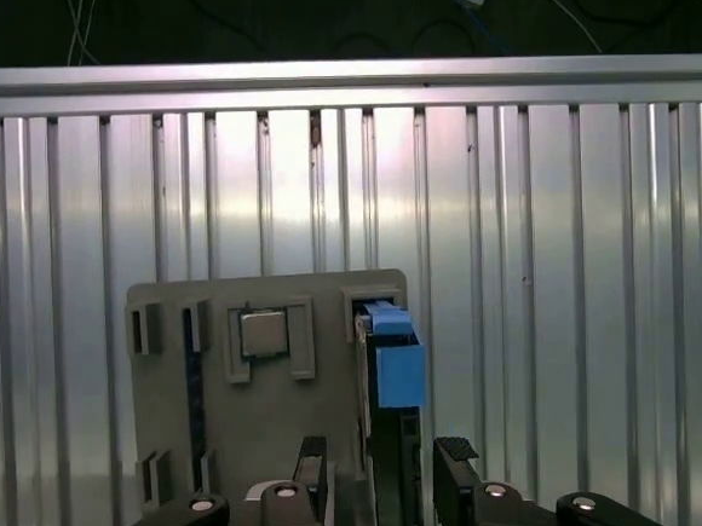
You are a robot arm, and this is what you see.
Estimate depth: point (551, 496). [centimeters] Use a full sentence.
Point (551, 496) has a depth from the camera of 36.3 cm.
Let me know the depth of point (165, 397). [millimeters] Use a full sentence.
The camera is separated from point (165, 397) by 352 mm.
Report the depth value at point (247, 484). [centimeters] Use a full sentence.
The distance between the lens and point (247, 484) is 35.2 cm.
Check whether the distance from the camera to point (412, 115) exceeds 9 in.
Yes.
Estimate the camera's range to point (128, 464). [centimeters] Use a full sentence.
Point (128, 464) is at a depth of 35.8 cm.
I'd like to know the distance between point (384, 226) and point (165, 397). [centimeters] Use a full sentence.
The real-world distance between point (384, 226) and point (165, 397) is approximately 20.7 cm.
